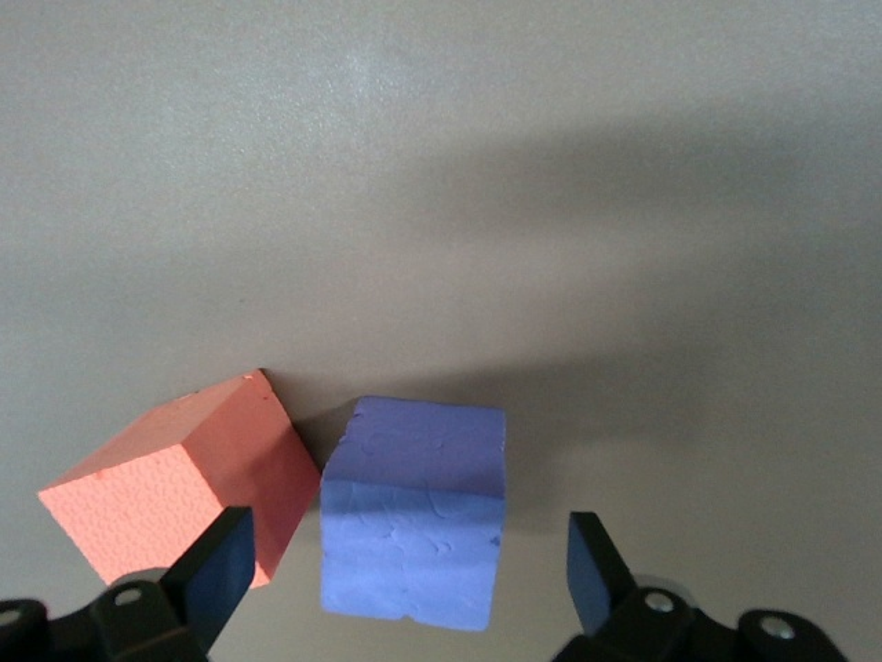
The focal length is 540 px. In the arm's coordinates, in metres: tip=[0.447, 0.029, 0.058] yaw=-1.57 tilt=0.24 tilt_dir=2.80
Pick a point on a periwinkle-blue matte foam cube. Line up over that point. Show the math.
Periwinkle-blue matte foam cube: at (415, 472)
Where the gripper would land: (416, 518)
Gap right in the picture ≈ -0.001 m
Gap up in the picture ≈ 0.012 m
Picture right, in the arm's axes = (cos(yaw), sin(yaw)) = (cos(-1.57), sin(-1.57)) = (0.001, -1.000)
Picture up, in the arm's axes = (-sin(yaw), cos(yaw)) = (1.000, 0.001)
Move = gap right · picture right + gap up · picture up = -0.001 · (0.001, -1.000) + 0.012 · (1.000, 0.001) = (0.012, 0.001) m
Goal = tip + move = (0.447, 0.029) + (0.012, 0.001) = (0.459, 0.030) m
Distance to move = √(0.012² + 0.001²) = 0.012 m
Lined up to begin with (within 0.02 m)? 0.012 < 0.02, so yes
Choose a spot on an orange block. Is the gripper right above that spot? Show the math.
Orange block: at (222, 447)
Where the gripper would land: (416, 518)
Gap right in the picture ≈ -0.068 m
Gap up in the picture ≈ 0.018 m
Picture right, in the arm's axes = (cos(yaw), sin(yaw)) = (cos(-1.57), sin(-1.57)) = (0.001, -1.000)
Picture up, in the arm's axes = (-sin(yaw), cos(yaw)) = (1.000, 0.001)
Move = gap right · picture right + gap up · picture up = -0.068 · (0.001, -1.000) + 0.018 · (1.000, 0.001) = (0.018, 0.068) m
Goal = tip + move = (0.447, 0.029) + (0.018, 0.068) = (0.465, 0.097) m
Distance to move = √(0.018² + 0.068²) = 0.070 m
Lined up (within 0.02 m)? 0.070 ≥ 0.02, so no
